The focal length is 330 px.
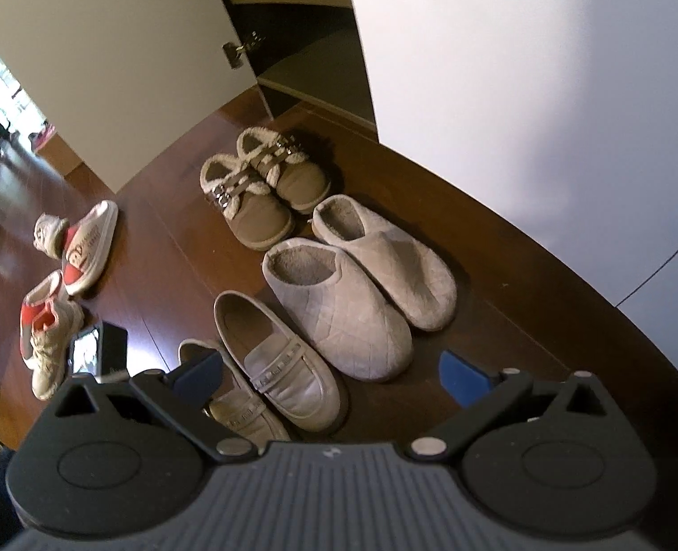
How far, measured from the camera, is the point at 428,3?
0.718ft

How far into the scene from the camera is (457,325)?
1.480 ft

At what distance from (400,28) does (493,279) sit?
14.40 inches

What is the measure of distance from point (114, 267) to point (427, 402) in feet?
2.27

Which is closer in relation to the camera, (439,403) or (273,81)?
(439,403)

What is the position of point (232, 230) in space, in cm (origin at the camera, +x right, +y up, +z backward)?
(-18.6, 7.9, -56.8)

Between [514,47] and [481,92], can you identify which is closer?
[514,47]

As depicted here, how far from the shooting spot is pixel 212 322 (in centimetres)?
52.7

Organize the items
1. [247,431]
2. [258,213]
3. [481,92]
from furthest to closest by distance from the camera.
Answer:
1. [258,213]
2. [247,431]
3. [481,92]

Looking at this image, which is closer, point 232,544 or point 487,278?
point 232,544

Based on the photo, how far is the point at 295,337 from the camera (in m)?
0.43

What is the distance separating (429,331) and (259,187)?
35.7cm

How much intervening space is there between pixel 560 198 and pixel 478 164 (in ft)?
0.34

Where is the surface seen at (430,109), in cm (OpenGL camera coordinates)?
(10.4, 18.7, -33.7)

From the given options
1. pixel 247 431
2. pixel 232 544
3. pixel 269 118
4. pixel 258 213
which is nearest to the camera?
pixel 232 544

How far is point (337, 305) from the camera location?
44.9cm

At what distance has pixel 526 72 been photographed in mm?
208

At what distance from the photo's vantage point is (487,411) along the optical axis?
0.07 meters

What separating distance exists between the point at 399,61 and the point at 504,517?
38.5 cm

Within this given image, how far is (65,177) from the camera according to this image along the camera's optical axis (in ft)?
3.14

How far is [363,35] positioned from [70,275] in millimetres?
750

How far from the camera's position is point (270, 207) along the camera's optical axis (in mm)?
542

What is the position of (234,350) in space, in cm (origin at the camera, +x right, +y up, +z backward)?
(-13.9, -10.0, -42.6)
